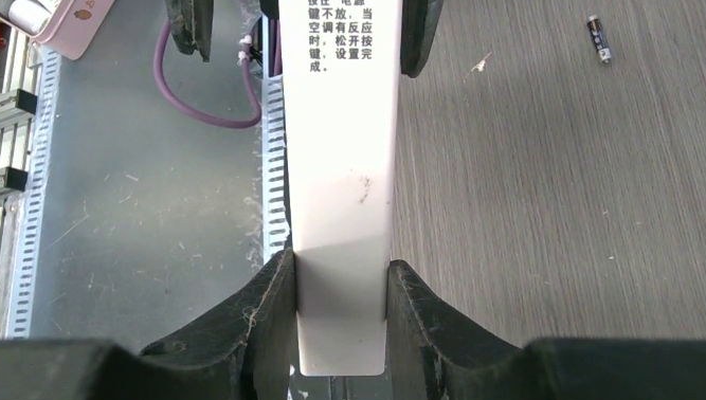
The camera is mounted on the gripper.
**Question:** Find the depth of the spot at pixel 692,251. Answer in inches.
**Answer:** 12.7

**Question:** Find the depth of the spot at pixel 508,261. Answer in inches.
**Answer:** 14.4

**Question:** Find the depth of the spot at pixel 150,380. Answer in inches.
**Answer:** 1.7

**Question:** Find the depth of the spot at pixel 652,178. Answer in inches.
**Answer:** 13.5

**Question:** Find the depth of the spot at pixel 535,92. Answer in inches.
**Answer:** 15.4

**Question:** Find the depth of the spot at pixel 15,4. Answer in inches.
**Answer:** 26.4

